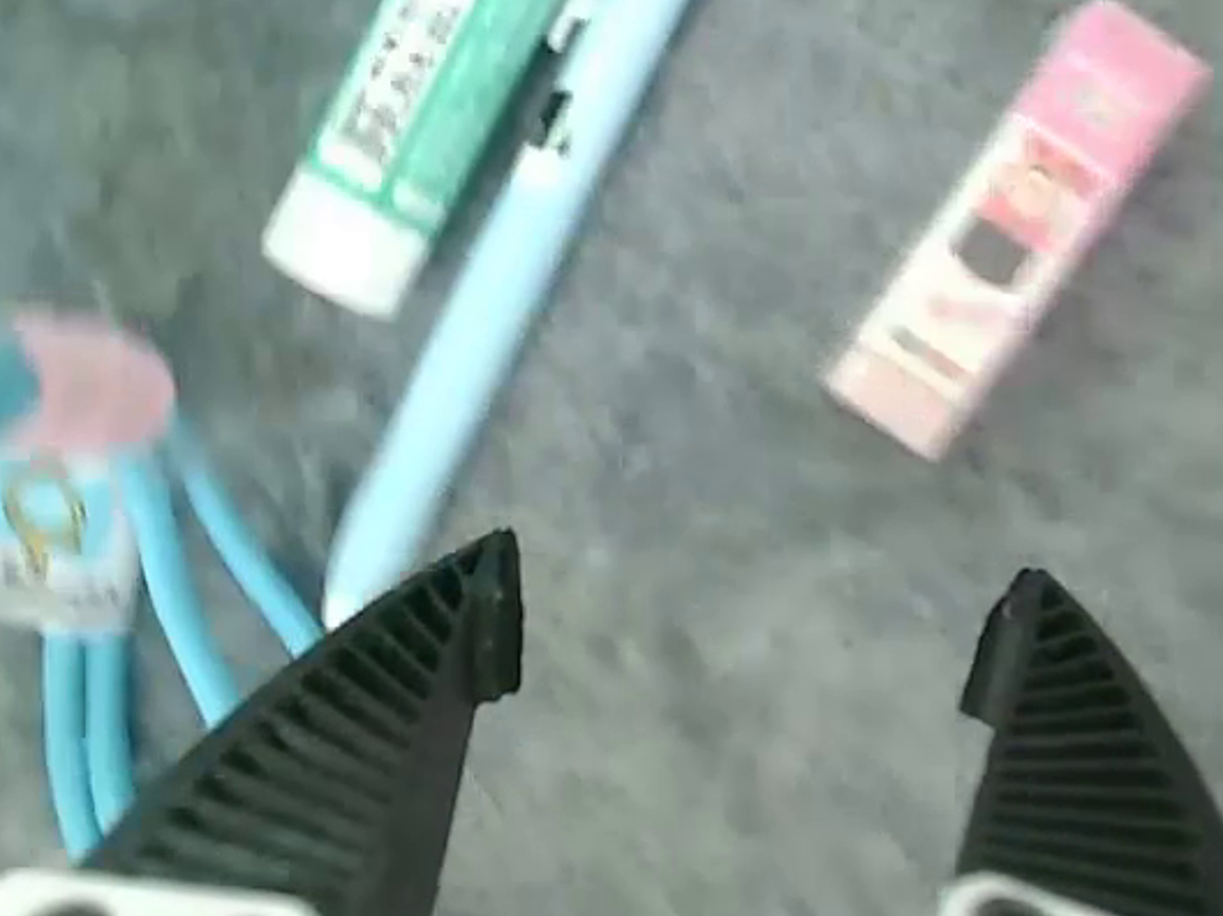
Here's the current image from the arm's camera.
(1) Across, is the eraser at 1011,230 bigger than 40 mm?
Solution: No
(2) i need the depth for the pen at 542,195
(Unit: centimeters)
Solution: The pen at 542,195 sits about 14.6 cm away.
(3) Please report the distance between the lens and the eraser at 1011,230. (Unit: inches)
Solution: Around 5.5 in.
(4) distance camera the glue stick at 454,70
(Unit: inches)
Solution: About 5.5 in.
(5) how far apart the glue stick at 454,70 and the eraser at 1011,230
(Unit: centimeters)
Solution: About 7.8 cm apart.
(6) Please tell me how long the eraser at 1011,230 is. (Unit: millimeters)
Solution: Somewhere around 63 mm.
